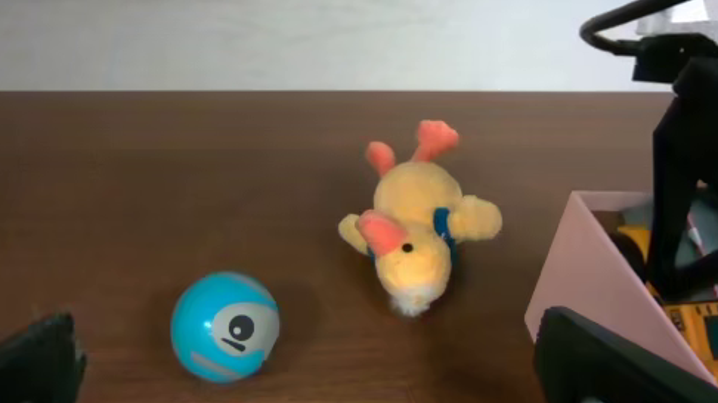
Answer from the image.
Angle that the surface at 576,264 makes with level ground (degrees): 89 degrees
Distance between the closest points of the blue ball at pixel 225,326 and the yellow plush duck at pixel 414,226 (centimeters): 7 cm
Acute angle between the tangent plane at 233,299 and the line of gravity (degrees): 76 degrees
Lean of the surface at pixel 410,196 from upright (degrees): 64 degrees
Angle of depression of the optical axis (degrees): 36 degrees
